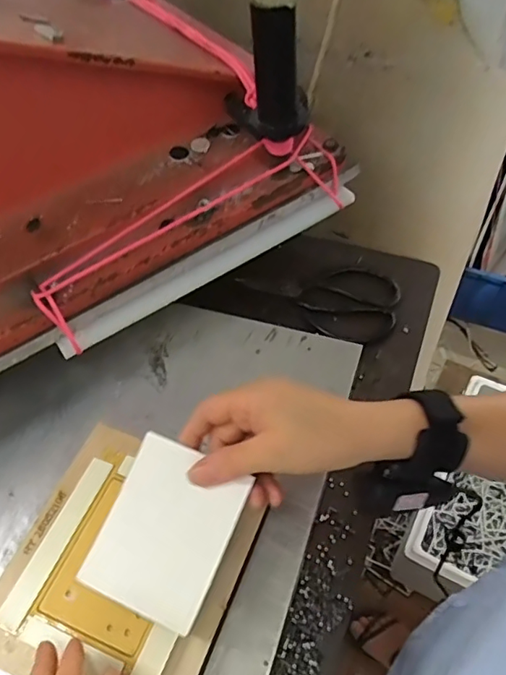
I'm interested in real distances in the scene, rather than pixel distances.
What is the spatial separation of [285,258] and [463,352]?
138.5 cm

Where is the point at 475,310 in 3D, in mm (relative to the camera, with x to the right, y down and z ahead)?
(726, -84, 1733)

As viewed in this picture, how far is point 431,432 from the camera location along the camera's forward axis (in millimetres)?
337

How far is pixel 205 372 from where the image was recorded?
48.8 centimetres

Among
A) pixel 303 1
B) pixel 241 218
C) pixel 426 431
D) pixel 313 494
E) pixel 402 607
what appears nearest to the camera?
pixel 426 431

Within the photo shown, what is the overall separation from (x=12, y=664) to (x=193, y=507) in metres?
0.15

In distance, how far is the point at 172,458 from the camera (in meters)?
0.37

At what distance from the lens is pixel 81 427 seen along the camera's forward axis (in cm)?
45.7

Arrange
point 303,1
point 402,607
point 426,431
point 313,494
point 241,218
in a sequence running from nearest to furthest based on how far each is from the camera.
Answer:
point 426,431, point 313,494, point 241,218, point 303,1, point 402,607

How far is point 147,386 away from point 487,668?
1.089 ft

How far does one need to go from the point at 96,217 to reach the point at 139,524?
25.6cm

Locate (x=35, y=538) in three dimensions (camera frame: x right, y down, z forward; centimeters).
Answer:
(-16.2, 15.0, 39.0)

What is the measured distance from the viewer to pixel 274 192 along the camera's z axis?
49.3 centimetres

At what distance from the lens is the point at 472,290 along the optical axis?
1.69 m

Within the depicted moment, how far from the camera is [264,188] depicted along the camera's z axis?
49.4cm

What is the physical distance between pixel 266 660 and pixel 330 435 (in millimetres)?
160

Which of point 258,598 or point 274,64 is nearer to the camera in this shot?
point 258,598

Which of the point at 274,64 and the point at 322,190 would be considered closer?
the point at 274,64

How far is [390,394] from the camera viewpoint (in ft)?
1.67

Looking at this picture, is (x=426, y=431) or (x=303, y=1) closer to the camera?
(x=426, y=431)

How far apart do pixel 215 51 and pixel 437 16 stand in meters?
0.27

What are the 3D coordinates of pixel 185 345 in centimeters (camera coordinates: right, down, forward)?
(-6.4, 0.9, 50.6)

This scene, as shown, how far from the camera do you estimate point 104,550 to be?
0.35 meters
